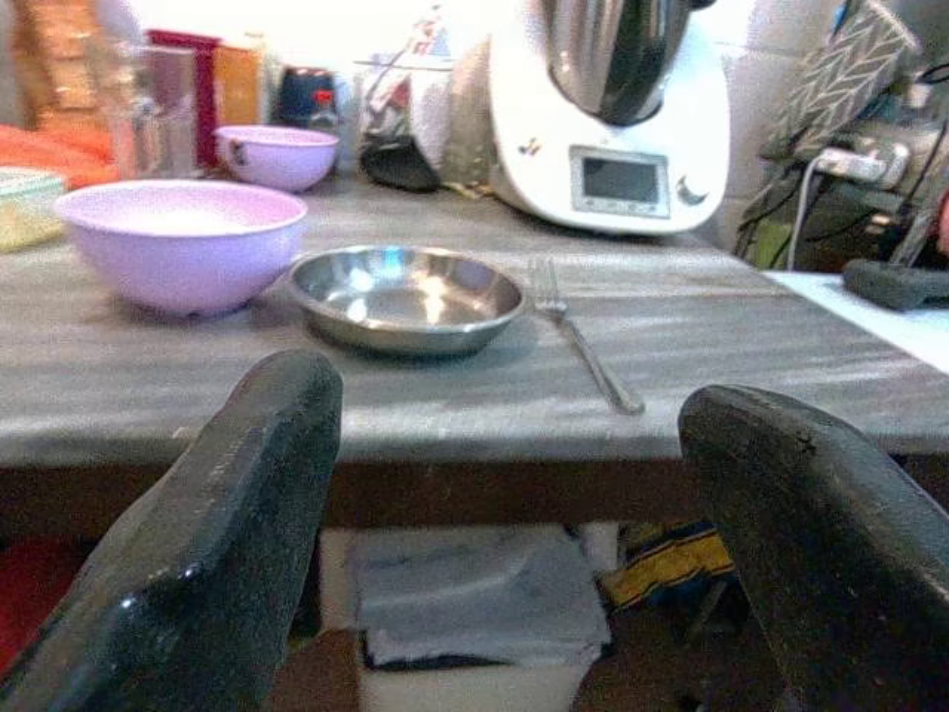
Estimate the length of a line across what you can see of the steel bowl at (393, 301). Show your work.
True span ≈ 14.5 cm
Edges: (295, 301), (524, 301)
Span in the image = 524 − 295 = 229 px
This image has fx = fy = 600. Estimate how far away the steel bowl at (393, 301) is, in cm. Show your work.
Depth = focal length × true span ÷ span in the image = 600 × 14.5 ÷ 229 = 38.0 cm
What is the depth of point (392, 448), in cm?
28.4
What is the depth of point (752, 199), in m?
1.026
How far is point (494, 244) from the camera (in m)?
0.611
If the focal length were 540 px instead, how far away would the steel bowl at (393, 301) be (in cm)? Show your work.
Depth = focal length × true span ÷ span in the image = 540 × 14.5 ÷ 229 = 34.2 cm
